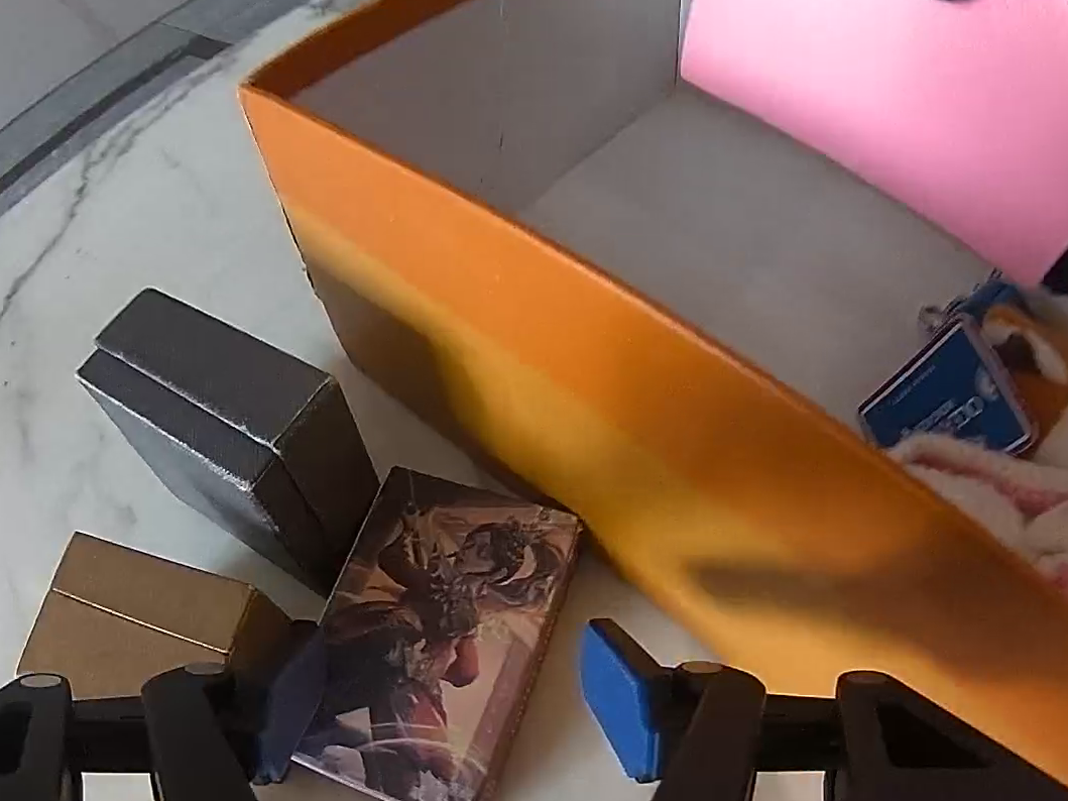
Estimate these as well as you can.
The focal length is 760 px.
Operator: Which side, right or left, should the arm veer to avoid clipping the black box at pixel 233,430?
Robot: right
Operator: Should someone behind the camera, looking the same way, grab the black box at pixel 233,430 with their right or left hand if they want to reach across their body?
Robot: right
